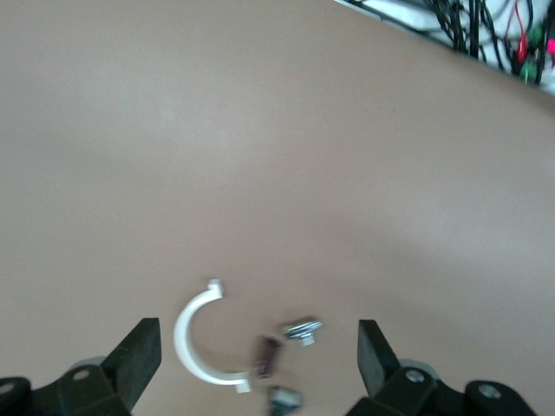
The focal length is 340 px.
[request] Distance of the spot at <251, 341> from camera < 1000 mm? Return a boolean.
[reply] true
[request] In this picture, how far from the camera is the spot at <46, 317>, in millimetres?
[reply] Approximately 584 mm.
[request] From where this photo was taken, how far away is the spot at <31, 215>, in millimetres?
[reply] 565 mm from the camera.
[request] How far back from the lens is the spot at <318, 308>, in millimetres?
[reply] Its depth is about 570 mm.
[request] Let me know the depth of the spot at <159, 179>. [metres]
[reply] Roughly 0.554 m.
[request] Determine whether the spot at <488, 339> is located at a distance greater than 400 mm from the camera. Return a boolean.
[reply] true
